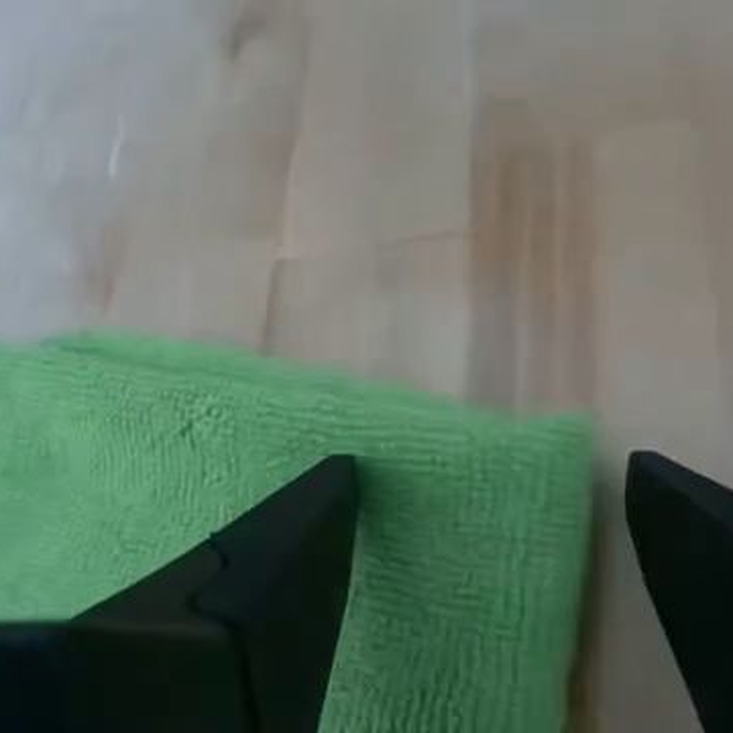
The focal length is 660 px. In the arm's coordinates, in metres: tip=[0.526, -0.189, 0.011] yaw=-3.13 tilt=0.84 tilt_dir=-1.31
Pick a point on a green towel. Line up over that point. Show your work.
Green towel: pixel (60, 457)
Going straight down, the gripper lands at: (496, 487)
Offset right in the picture ≈ -0.095 m
Offset up in the picture ≈ 0.015 m
Picture right, in the arm's axes = (cos(yaw), sin(yaw)) = (cos(-3.13), sin(-3.13)) = (-1.000, -0.012)
Picture up, in the arm's axes = (-sin(yaw), cos(yaw)) = (0.012, -1.000)
Move = offset right · picture right + offset up · picture up = -0.095 · (-1.000, -0.012) + 0.015 · (0.012, -1.000) = (0.095, -0.014) m
New position = tip + move = (0.526, -0.189) + (0.095, -0.014) = (0.621, -0.203) m
Distance to move = √(0.095² + (-0.014)²) = 0.096 m
Already lined up (within 0.02 m)? 0.096 ≥ 0.02, so no
